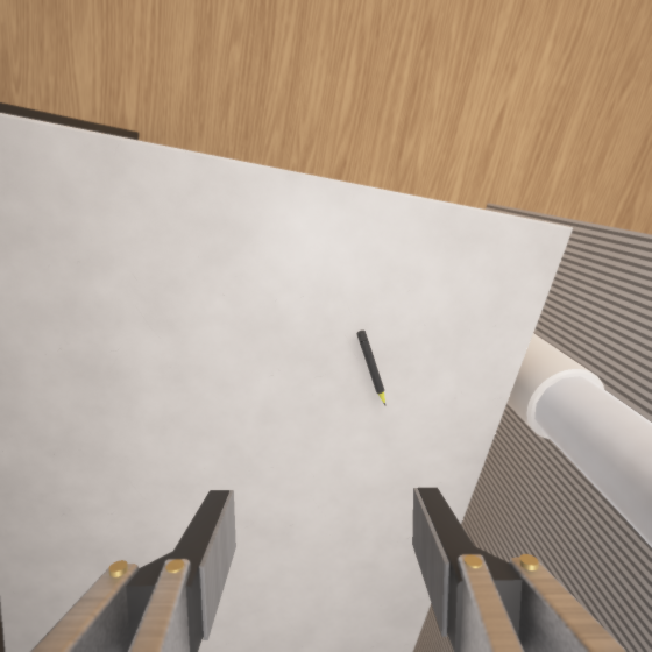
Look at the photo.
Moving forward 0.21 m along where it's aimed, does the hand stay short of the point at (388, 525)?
Yes

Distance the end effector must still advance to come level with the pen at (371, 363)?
0.284 m

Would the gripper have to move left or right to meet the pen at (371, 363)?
Right

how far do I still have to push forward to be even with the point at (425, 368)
0.301 m

